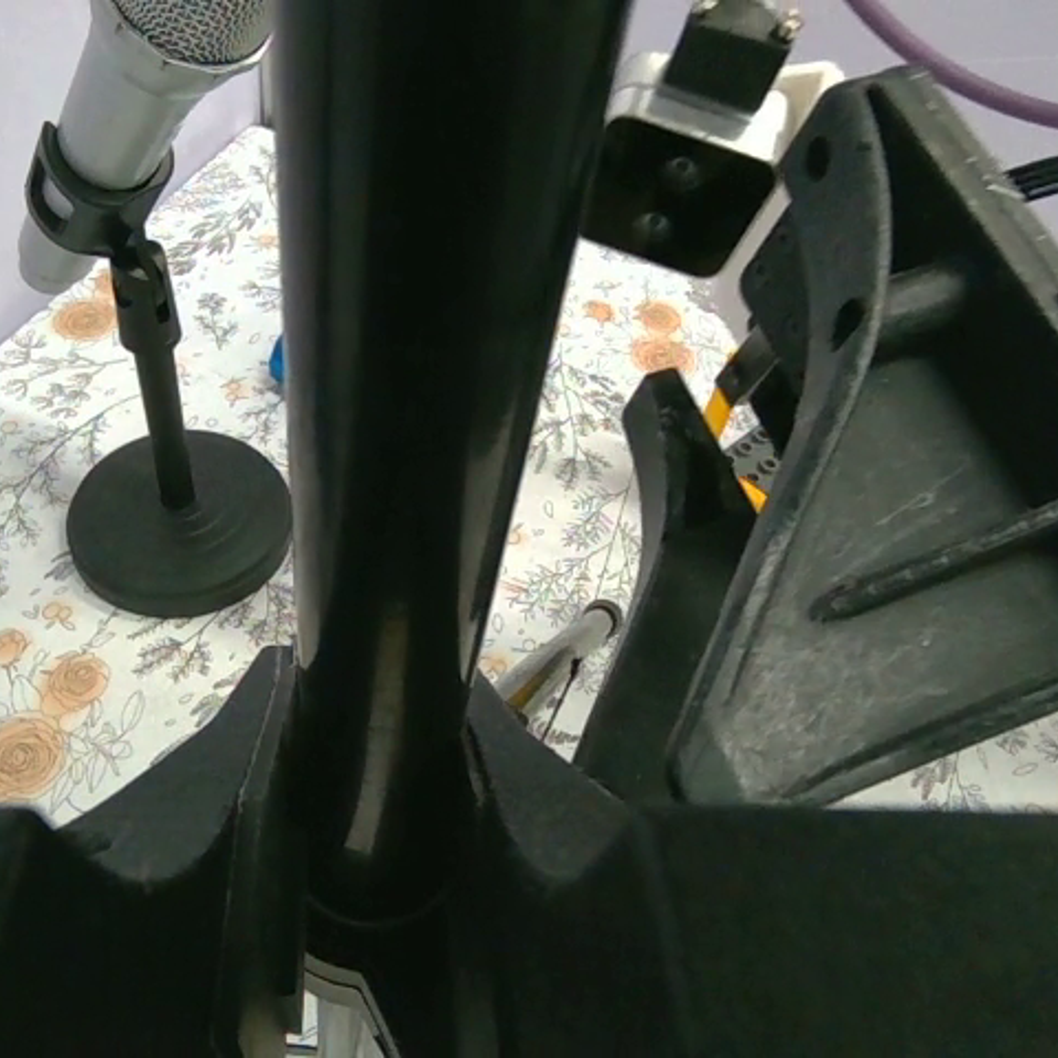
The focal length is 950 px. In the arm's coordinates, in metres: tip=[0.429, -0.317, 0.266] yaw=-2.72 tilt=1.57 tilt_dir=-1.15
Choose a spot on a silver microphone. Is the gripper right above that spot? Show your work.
Silver microphone: pixel (128, 104)
Going straight down, the gripper lands at: (352, 1034)
Error right in the image ≈ -0.073 m
Error up in the image ≈ 0.186 m
Image right, in the arm's axes = (cos(yaw), sin(yaw)) = (cos(-2.72), sin(-2.72)) = (-0.912, -0.409)
Image up, in the arm's axes = (-sin(yaw), cos(yaw)) = (0.409, -0.912)
Move = error right × image right + error up × image up = -0.073 × (-0.912, -0.409) + 0.186 × (0.409, -0.912) = (0.143, -0.140) m
New position = tip + move = (0.429, -0.317) + (0.143, -0.140) = (0.572, -0.457) m
Length of the move = √(0.143² + (-0.140)²) = 0.200 m
Lined up (within 0.02 m)? 0.200 ≥ 0.02, so no
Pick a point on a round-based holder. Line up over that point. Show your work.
Round-based holder: pixel (168, 560)
Going straight down, the gripper lands at: (352, 1034)
Error right in the image ≈ -0.094 m
Error up in the image ≈ 0.201 m
Image right, in the arm's axes = (cos(yaw), sin(yaw)) = (cos(-2.72), sin(-2.72)) = (-0.912, -0.409)
Image up, in the arm's axes = (-sin(yaw), cos(yaw)) = (0.409, -0.912)
Move = error right × image right + error up × image up = -0.094 × (-0.912, -0.409) + 0.201 × (0.409, -0.912) = (0.168, -0.145) m
New position = tip + move = (0.429, -0.317) + (0.168, -0.145) = (0.597, -0.462) m
Length of the move = √(0.168² + (-0.145)²) = 0.222 m
Lined up already (within 0.02 m)? 0.222 ≥ 0.02, so no
